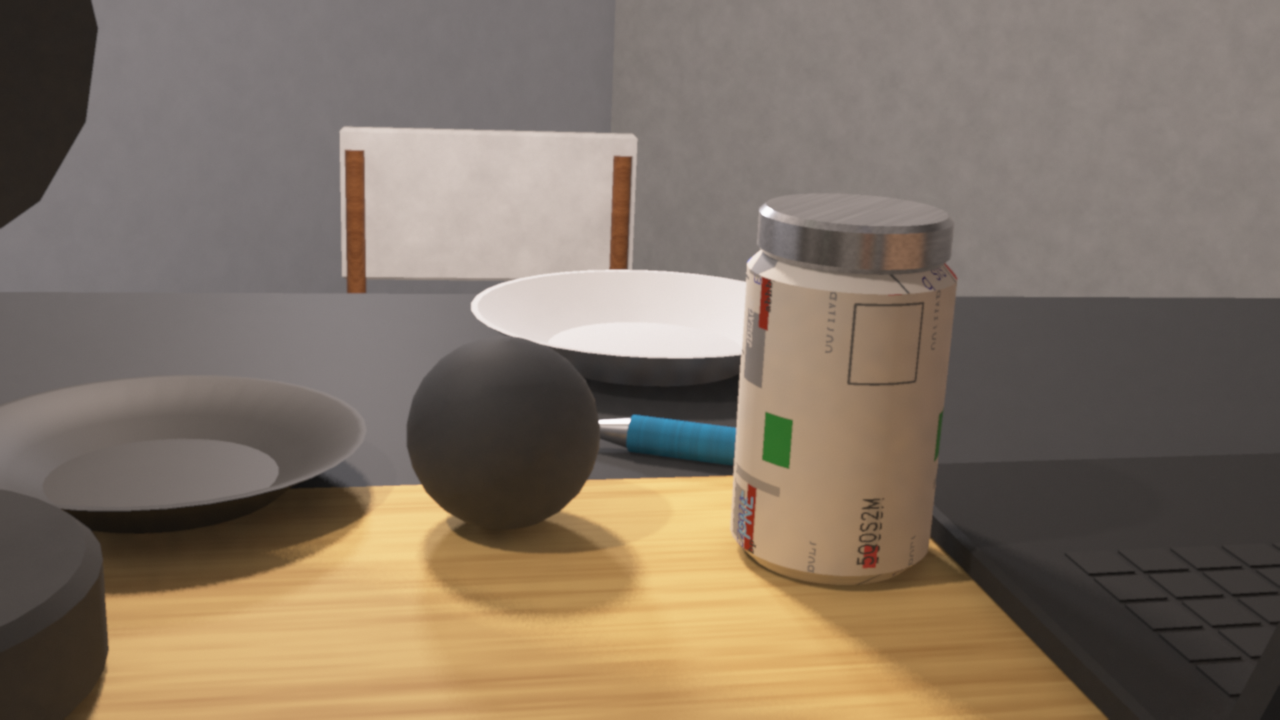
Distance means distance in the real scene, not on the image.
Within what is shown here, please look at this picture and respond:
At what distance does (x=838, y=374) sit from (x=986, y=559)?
8.2 centimetres

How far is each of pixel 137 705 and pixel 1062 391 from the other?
1.525 ft

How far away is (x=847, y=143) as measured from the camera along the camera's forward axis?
12.676ft

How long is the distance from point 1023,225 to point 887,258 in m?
3.32

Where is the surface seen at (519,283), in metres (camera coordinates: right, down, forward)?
(-0.064, -0.041, 0.752)

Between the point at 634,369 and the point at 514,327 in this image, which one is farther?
the point at 514,327

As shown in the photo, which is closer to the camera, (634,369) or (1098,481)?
(1098,481)

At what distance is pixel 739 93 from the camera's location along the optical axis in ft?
13.25

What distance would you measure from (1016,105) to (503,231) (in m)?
1.95

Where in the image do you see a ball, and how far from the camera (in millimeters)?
(503, 432), 457 millimeters

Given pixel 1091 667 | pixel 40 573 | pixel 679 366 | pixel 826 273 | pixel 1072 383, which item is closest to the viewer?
pixel 40 573

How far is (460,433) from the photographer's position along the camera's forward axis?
1.505 feet

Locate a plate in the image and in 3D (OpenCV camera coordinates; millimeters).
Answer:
(626, 323), at (-7, -20, 757)

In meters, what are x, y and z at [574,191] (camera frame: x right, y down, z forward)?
(-0.095, -0.244, 2.046)

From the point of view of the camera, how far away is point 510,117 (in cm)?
396.8

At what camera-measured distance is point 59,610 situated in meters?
0.35

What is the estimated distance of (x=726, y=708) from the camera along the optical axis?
383mm

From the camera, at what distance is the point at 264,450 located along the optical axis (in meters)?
0.55

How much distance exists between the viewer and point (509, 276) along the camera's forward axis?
2.07 metres
